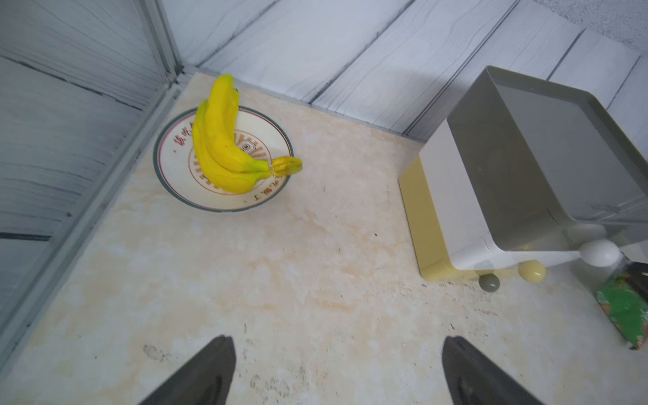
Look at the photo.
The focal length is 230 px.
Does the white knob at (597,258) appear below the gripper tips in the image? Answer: No
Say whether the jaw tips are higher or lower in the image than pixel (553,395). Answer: Higher
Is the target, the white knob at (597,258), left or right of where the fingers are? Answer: right
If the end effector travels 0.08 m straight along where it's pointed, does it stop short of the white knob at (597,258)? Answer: Yes
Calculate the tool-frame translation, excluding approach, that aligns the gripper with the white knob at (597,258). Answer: 0.280 m to the right, then 0.058 m down
